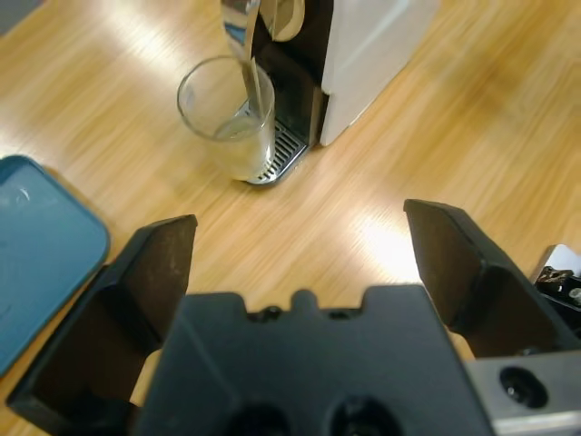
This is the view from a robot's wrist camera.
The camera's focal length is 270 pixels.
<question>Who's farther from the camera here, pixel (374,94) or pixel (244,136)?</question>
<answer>pixel (374,94)</answer>
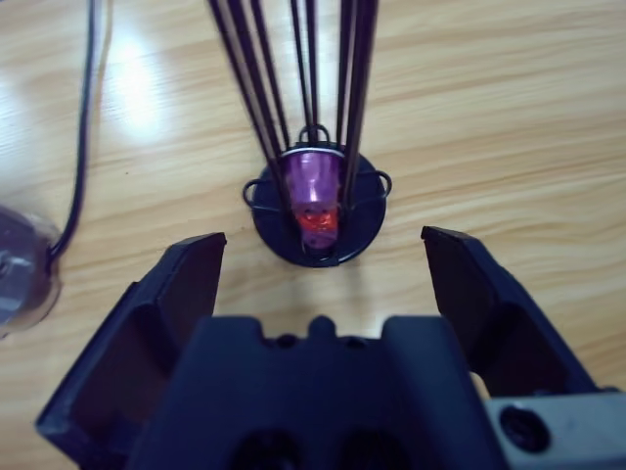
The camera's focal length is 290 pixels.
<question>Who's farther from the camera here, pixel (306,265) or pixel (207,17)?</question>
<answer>pixel (207,17)</answer>
